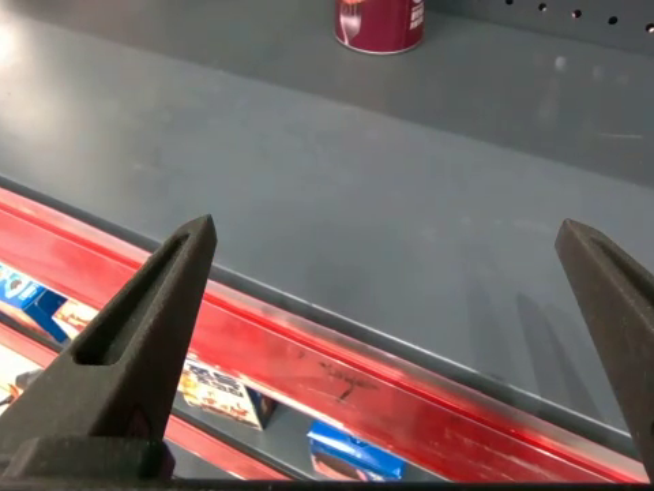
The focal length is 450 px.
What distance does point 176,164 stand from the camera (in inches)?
10.41

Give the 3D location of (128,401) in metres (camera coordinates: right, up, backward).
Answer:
(-0.033, -0.026, -0.075)

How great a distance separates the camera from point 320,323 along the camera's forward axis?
0.20 metres

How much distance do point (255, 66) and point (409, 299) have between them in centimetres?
21.0

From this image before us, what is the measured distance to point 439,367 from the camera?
192mm

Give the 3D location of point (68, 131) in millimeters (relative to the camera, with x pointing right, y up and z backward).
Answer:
(-159, 70, -284)

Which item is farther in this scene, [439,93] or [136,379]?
[439,93]

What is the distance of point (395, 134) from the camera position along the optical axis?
0.28 meters

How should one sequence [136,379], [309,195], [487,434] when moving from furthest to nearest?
[309,195], [487,434], [136,379]

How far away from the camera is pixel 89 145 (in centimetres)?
27.6

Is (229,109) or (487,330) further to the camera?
(229,109)

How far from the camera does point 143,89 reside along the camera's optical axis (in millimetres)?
308

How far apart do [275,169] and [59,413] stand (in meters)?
0.20

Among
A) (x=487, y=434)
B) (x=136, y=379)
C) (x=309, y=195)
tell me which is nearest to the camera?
(x=136, y=379)

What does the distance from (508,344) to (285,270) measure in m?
0.11

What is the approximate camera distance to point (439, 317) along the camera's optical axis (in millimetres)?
204

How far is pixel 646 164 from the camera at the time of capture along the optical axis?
24.9 cm

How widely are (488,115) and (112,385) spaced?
10.66 inches

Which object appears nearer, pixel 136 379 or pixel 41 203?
pixel 136 379

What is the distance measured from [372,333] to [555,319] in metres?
0.08

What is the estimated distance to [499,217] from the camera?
0.23 m

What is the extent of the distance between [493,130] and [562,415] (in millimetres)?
172

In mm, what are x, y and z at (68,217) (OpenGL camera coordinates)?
(-139, 15, -249)
